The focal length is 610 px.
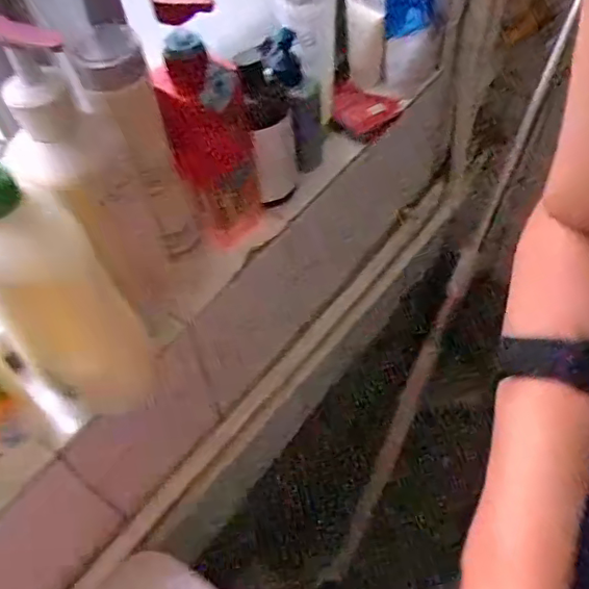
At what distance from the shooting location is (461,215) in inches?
37.03

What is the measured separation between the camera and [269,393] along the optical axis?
74.4 centimetres

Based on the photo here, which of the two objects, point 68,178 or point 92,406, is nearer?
point 68,178

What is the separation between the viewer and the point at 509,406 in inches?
13.43

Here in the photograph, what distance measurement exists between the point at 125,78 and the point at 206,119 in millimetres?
100

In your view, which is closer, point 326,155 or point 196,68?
point 196,68

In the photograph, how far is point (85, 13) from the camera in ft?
1.329

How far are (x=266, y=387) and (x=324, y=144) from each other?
0.968 ft

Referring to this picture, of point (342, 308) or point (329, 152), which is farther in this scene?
point (342, 308)

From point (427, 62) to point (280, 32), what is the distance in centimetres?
23.4

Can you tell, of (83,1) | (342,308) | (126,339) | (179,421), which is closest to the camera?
(83,1)

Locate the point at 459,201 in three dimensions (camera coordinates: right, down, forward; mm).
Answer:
(250, -141, 923)

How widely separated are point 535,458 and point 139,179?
1.130 feet

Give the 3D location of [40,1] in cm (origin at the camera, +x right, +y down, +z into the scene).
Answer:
(-16.8, -19.4, 40.3)

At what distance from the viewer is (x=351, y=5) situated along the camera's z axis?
656mm

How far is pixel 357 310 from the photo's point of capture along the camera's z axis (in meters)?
0.844

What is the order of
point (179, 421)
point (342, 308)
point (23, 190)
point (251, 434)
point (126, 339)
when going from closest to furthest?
point (23, 190)
point (126, 339)
point (179, 421)
point (251, 434)
point (342, 308)

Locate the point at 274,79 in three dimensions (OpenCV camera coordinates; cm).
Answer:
(-1.9, -20.6, 58.4)

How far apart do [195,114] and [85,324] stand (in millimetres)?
192

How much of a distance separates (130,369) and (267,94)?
0.984ft

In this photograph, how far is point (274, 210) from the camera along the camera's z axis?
2.058 feet

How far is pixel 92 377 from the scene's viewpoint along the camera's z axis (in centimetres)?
44.4

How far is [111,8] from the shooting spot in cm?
40.5
